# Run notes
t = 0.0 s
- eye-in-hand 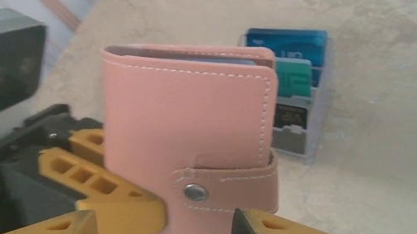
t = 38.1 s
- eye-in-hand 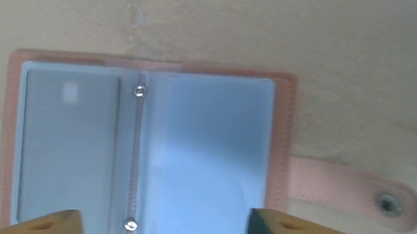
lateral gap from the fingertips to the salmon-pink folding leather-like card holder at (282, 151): Right: 5.8 centimeters.
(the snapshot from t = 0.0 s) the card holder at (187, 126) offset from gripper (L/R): Right: 0.8 centimeters.
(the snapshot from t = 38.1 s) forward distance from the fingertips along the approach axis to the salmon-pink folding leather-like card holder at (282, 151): 6.8 centimeters.
